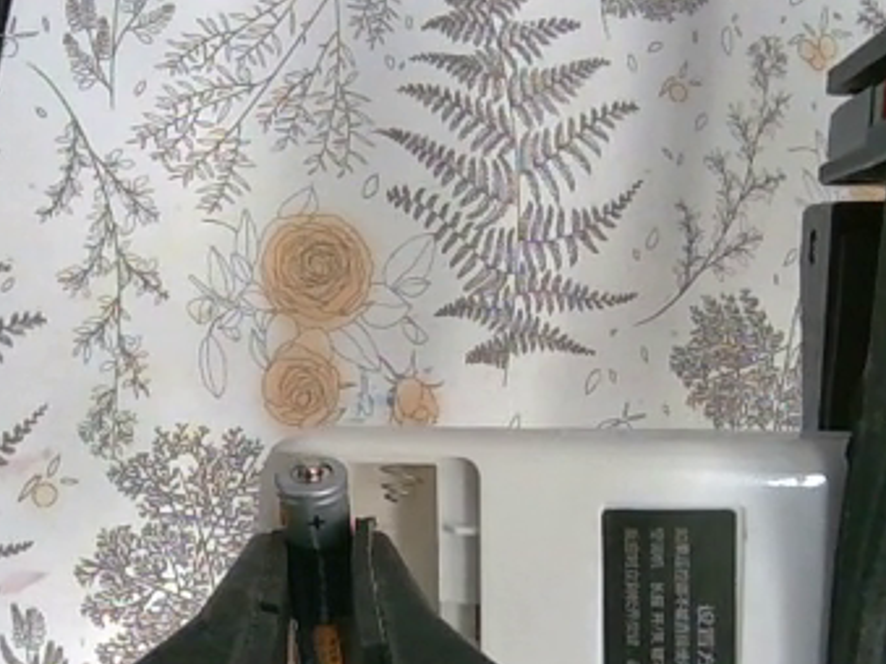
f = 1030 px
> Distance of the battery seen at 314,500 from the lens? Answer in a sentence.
From where the picture was taken, the battery seen at 314,500 is about 5.3 inches away.
